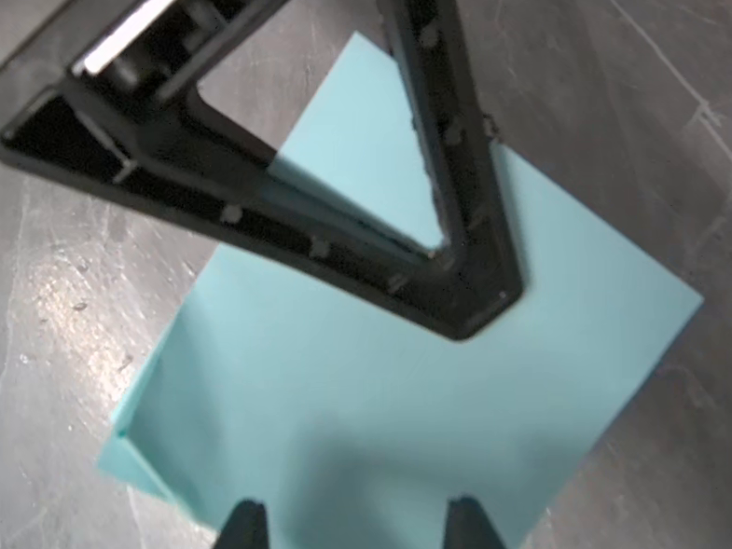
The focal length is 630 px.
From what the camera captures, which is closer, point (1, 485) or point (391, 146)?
point (391, 146)

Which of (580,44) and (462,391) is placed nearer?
(462,391)

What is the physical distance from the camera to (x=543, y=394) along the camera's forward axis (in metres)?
0.120

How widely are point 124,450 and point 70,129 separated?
0.054 metres

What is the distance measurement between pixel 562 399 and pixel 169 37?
0.090 metres

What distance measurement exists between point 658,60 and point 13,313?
9.51 inches

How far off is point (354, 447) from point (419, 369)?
1.7cm

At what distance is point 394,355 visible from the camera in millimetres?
115

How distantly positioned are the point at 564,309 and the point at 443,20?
0.183ft

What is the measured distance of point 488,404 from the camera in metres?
0.119

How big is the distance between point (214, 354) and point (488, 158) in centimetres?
5.6

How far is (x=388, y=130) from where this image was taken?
105 millimetres

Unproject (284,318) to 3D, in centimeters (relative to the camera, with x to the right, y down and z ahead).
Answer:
(-1.4, 0.6, 11.1)

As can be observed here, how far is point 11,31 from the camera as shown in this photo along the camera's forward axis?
2.78 inches

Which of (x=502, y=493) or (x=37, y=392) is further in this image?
(x=37, y=392)

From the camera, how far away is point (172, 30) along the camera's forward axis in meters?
0.081

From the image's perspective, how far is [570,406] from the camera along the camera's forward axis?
0.122 meters

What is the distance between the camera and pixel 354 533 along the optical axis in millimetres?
120

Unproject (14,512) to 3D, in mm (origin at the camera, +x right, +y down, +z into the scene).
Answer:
(-120, 74, 221)

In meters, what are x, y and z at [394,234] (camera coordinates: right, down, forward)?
(0.005, -0.007, 0.110)

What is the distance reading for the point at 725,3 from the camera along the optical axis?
0.218 metres

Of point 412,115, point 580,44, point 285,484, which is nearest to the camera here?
point 412,115

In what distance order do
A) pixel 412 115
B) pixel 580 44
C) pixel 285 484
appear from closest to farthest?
pixel 412 115 → pixel 285 484 → pixel 580 44
